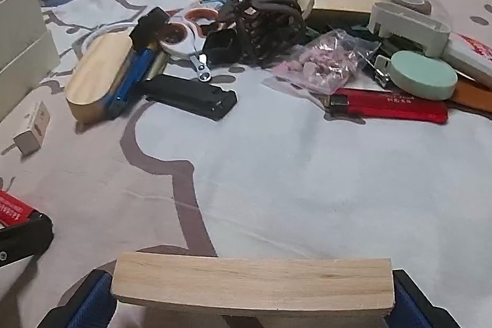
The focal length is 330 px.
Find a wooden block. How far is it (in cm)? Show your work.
Location: (253, 285)
Edge pixels: (251, 317), (253, 259)
Size in the image = sqrt((253 - 251)^2 + (317 - 259)^2) = 58 px
Actual size ≈ 1.9 cm
Distance from the camera = focal length * actual size / size in the image = 330 * 1.9 / 58 = 10.8 cm
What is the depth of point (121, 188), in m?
0.172
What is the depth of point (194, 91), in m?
0.213
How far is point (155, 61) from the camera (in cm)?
25.7
